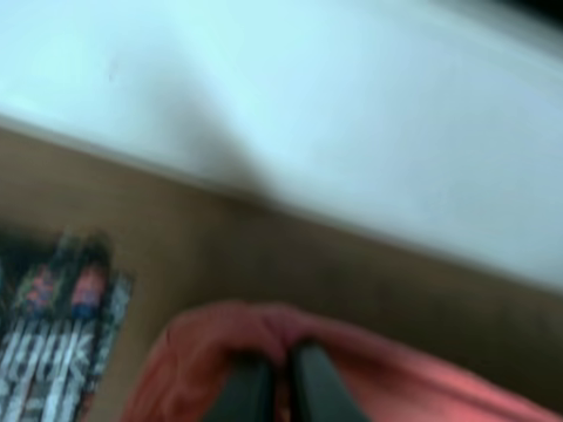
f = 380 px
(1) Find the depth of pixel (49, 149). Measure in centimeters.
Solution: 56.3 cm
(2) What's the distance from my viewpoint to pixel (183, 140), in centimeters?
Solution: 55.0 cm
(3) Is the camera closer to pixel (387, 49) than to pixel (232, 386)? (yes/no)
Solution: no
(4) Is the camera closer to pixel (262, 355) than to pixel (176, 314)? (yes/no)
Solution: yes
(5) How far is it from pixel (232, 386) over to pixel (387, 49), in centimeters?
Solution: 40.5 cm
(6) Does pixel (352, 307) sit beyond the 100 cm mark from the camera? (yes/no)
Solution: no
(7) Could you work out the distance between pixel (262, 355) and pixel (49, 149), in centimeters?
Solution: 60.7 cm
